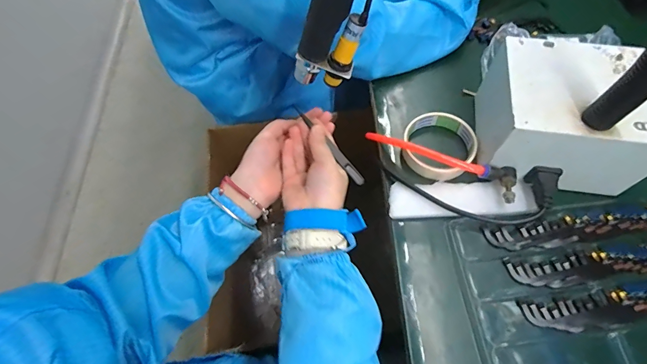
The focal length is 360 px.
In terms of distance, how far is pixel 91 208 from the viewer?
1422mm

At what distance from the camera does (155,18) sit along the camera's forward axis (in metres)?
0.55

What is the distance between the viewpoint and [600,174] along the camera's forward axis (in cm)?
38.7

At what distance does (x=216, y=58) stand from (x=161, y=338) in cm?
43.6

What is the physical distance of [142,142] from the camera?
1471mm

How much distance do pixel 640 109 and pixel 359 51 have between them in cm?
29.9

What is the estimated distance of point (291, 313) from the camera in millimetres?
304

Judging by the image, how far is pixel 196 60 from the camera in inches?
23.57

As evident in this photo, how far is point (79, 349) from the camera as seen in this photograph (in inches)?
11.12

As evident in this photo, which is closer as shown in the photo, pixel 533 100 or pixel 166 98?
pixel 533 100

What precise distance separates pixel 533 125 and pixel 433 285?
188 mm

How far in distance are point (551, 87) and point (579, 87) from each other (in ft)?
0.08

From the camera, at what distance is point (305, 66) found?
0.33 meters

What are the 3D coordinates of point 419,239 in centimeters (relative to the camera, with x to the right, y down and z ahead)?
(10.7, 6.4, 40.4)

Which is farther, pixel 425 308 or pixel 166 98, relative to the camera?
pixel 166 98

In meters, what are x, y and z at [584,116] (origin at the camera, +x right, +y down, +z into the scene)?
(0.245, -0.062, 0.341)

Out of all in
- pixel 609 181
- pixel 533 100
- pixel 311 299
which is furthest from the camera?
pixel 609 181

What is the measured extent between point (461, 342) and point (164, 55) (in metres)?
0.60

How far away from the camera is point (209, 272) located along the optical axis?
1.206 feet

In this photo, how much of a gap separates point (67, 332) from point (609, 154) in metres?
0.50

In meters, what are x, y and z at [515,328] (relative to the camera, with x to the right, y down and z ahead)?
(0.190, 0.144, 0.358)

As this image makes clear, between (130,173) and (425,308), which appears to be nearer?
(425,308)

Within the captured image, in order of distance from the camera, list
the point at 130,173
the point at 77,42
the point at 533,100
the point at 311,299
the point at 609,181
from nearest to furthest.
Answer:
the point at 311,299
the point at 533,100
the point at 609,181
the point at 130,173
the point at 77,42
